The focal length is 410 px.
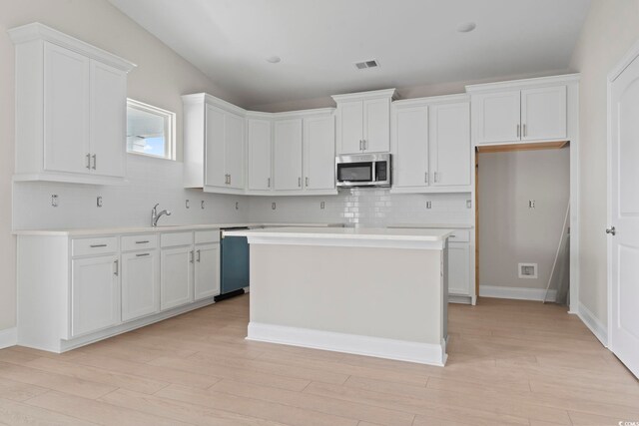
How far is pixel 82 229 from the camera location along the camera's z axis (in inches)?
135

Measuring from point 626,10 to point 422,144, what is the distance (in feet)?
8.03

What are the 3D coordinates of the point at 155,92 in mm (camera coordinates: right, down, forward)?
(-1849, -1360, 4645)

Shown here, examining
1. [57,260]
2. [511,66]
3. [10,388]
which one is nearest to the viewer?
[10,388]

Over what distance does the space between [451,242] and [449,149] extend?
1.12 m

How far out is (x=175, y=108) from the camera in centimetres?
495

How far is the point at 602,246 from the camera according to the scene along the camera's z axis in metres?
3.40

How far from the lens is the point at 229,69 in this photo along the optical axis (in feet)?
17.5

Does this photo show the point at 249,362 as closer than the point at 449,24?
Yes

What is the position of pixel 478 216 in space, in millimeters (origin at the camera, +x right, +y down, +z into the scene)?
(1993, 50, 5164)

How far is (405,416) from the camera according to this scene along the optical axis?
2.10 metres

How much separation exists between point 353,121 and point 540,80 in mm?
2163

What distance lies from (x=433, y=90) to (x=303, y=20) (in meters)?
2.06

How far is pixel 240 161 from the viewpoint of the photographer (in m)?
5.63

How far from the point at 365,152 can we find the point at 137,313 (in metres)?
3.25

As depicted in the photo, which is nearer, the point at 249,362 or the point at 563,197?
the point at 249,362

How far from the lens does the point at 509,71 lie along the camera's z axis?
192 inches

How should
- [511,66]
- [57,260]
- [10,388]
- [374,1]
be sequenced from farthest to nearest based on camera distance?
[511,66], [374,1], [57,260], [10,388]

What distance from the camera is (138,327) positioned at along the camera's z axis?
3791 mm

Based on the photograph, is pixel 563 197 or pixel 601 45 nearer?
pixel 601 45

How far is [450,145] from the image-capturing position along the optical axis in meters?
4.91

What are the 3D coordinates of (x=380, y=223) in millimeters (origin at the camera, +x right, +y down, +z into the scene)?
(841, 150, 5648)

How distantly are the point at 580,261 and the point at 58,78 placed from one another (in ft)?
16.6
